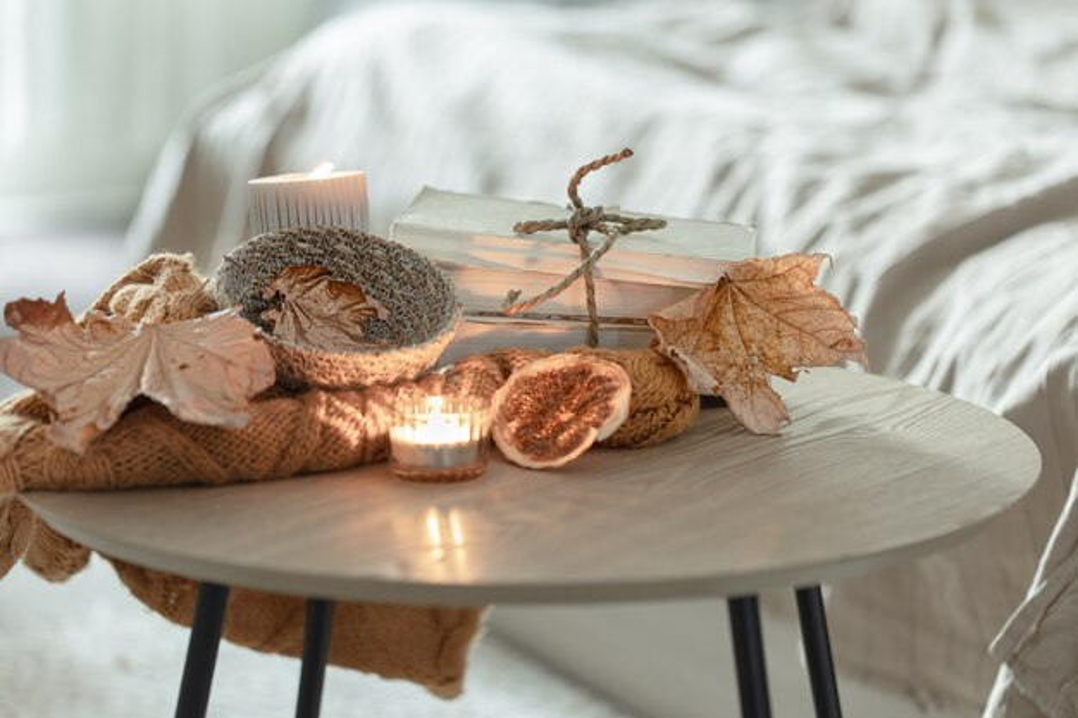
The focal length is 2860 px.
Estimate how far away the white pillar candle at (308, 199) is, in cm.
161.6
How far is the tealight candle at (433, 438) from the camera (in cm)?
144.1
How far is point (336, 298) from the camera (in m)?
1.545
